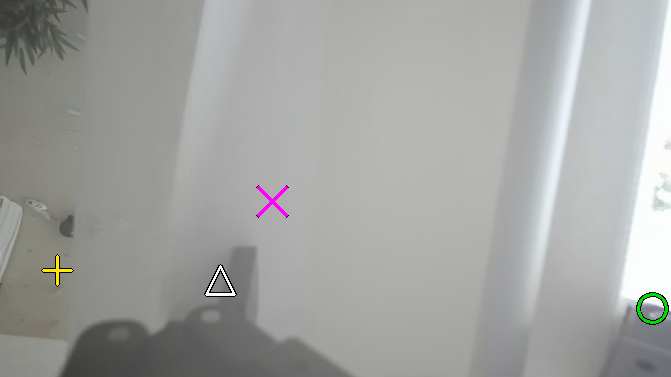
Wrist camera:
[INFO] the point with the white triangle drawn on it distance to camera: 15.2 centimeters.
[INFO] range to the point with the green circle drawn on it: 12.4 centimeters.
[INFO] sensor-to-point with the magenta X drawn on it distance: 16.0 centimeters.
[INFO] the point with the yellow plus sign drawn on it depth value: 202.7 centimeters.
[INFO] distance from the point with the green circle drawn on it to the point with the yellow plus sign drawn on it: 227.7 centimeters.
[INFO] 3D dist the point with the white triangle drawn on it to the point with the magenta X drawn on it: 2.9 centimeters.
